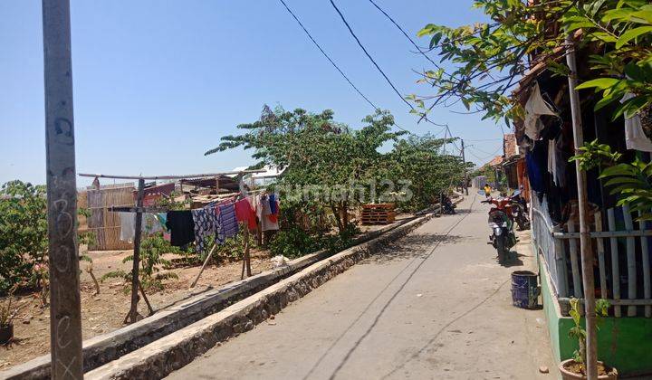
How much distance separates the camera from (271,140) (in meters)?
14.3

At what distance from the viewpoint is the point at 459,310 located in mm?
6543

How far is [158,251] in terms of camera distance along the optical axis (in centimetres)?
809

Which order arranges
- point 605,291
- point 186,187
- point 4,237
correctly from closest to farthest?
point 605,291 → point 4,237 → point 186,187

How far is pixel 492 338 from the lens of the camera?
208 inches

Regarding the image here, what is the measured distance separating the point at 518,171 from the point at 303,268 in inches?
477

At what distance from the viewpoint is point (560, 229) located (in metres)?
4.18

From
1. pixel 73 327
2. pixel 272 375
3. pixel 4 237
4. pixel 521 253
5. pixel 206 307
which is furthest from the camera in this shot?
pixel 521 253

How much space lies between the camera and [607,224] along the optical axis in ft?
15.2

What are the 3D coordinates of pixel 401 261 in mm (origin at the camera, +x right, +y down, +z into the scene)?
(1925, 1810, 11211)

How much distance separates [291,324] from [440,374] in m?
2.73

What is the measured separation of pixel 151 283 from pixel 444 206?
66.8 feet

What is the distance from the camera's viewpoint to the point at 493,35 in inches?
108

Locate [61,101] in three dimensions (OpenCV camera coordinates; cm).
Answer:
(-158, -53, 262)

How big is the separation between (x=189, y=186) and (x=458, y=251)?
11.6 meters

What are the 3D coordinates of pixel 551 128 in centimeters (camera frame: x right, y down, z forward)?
(230, -63, 450)

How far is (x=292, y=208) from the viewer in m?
13.1

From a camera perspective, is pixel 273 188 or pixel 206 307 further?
pixel 273 188

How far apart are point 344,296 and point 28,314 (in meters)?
5.74

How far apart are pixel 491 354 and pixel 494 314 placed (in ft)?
5.00

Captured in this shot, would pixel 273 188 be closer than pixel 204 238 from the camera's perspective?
No

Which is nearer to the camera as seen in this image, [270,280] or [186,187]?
[270,280]

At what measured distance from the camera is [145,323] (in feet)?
19.8
